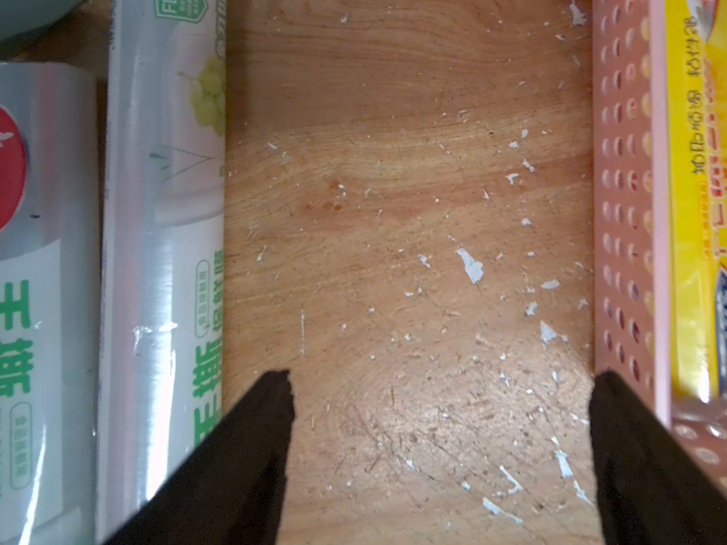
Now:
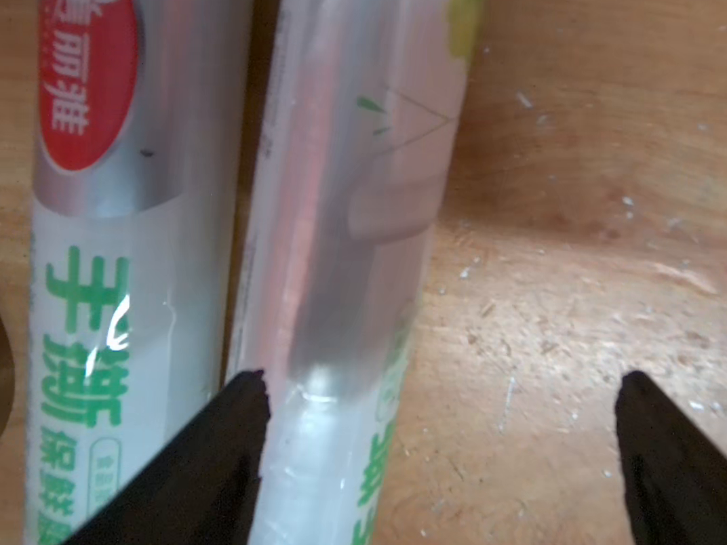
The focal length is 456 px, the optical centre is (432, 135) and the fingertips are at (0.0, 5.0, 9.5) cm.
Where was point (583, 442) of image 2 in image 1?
[353, 342]
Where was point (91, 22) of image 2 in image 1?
out of view
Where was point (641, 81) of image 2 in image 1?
[331, 120]
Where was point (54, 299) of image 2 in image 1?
out of view
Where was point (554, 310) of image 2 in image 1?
[316, 263]
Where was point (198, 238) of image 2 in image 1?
[74, 265]
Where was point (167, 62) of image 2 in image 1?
[44, 164]
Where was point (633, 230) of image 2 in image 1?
[348, 202]
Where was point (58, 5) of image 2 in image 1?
out of view
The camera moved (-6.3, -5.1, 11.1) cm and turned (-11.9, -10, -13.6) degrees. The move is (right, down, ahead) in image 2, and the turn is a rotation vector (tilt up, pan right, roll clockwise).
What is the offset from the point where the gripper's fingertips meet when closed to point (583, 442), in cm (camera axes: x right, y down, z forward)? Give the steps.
Match in image 1: (353, 342)
Lens distortion: small
Without the rotation = (353, 342) rotated by (11.9, 10, 13.6) degrees = (404, 221)
Disparity in y = 221 - 442 = -221 px
Pixels from centre = 221 - 135 = 86 px
Depth = (focal length × move down - pixels from centre × move ahead) / disparity = (456 × (-5.1) - 86 × 11.1) / (-221) = (-2325.6 - 954.6) / (-221) = -3280.2 / (-221) = 14.8 cm
Right of the camera ≈ 4.9 cm
Down from the camera ≈ 9.4 cm
Offset = (right, down, depth) - fingertips = (4.9, 9.4, 14.8) - (0.0, 5.0, 9.5) = (4.9, 4.4, 5.3) cm
Would the fingertips close on that exact spot? no
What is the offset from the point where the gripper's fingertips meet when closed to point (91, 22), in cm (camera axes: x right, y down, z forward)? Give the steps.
Match in image 1: out of view, so can't triangulate
Depth ≈ 10.1 cm
Right of the camera = (x - centre x) × depth / focal length = (91 - 432) × 10.1 / 456 = -7.6 cm
Down from the camera = (y - centre y) × depth / focal length = (22 - 135) × 10.1 / 456 = -2.5 cm
Offset = (right, down, depth) - fingertips = (-7.6, -2.5, 10.1) - (0.0, 5.0, 9.5) = (-7.6, -7.5, 0.6) cm
Would the fingertips close on that exact spot? no
